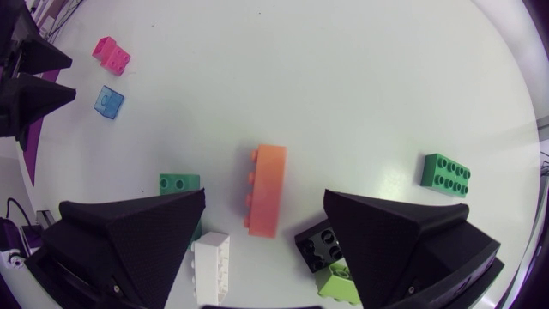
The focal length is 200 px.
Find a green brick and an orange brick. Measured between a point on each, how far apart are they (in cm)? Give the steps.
Green brick: pixel (336, 287), depth ≈ 10.9 cm
Orange brick: pixel (266, 178), depth ≈ 12.7 cm
Gap across the image ≈ 9.7 cm
Depth gap = 12.7 − 10.9 = 1.8 cm
Straight-line distance = √(gap across the image² + depth gap²) = √(9.7² + 1.8²) = 9.9 cm
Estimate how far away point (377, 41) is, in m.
0.167
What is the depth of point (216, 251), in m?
0.122
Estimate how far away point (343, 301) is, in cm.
13.2
